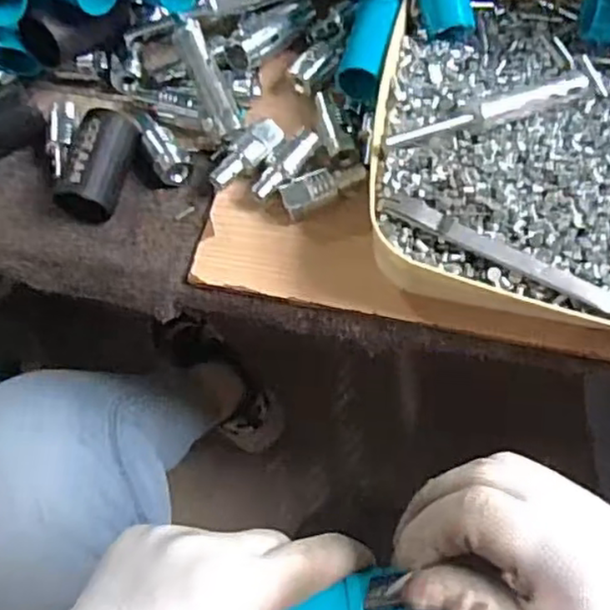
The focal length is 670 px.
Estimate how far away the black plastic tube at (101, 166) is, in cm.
39.8
